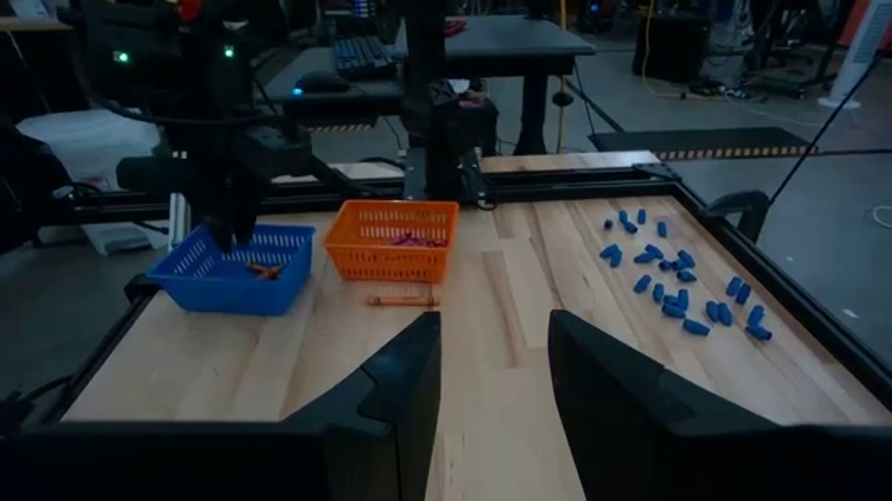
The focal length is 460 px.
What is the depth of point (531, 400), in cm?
40.3
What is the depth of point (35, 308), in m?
1.806
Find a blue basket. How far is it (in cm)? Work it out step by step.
Location: (237, 297)
Edge pixels: (158, 264), (309, 272)
Span in pixels = √((309 − 158)² + (272 − 264)²) = 151 px
Actual span ≈ 16.0 cm
Depth = focal length × actual span / span in pixels = 460 × 16.0 / 151 = 48.7 cm
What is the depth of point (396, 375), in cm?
7.2
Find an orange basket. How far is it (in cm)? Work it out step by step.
Location: (372, 221)
Edge pixels: (325, 238), (452, 242)
Span in pixels = √((452 − 325)² + (242 − 238)²) = 127 px
Actual span ≈ 15.9 cm
Depth = focal length × actual span / span in pixels = 460 × 15.9 / 127 = 57.6 cm
